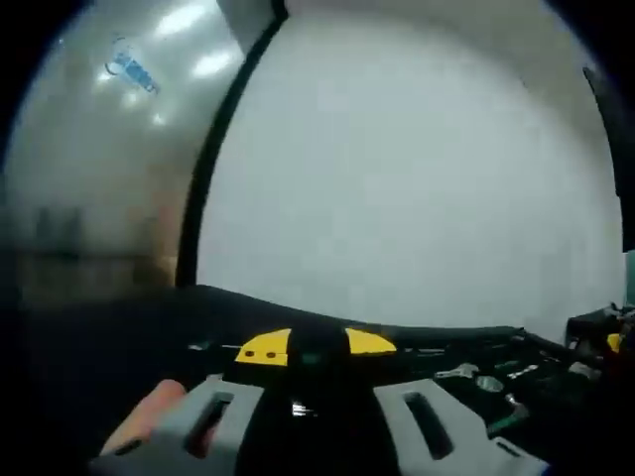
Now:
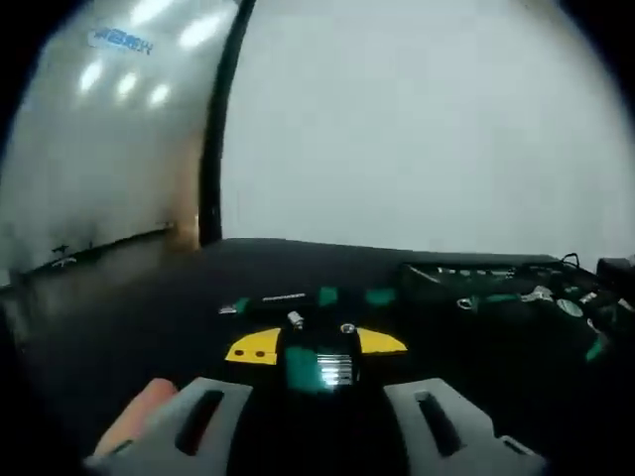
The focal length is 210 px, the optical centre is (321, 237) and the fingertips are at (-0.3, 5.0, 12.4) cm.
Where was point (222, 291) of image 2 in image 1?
[192, 331]
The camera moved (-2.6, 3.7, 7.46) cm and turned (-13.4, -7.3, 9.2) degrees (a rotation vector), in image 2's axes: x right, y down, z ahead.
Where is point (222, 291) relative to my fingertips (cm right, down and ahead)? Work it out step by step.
In image 1: (192, 331)
Lens distortion: too large to triangulate
Depth ≈ 26.6 cm
Right of the camera ≈ -13.9 cm
Down from the camera ≈ 7.5 cm
From the fingertips = (right, down, depth) - fingertips = (-13.9, 7.5, 26.6) - (-0.3, 5.0, 12.4) = (-13.6, 2.5, 14.2) cm
Between the fingers? no
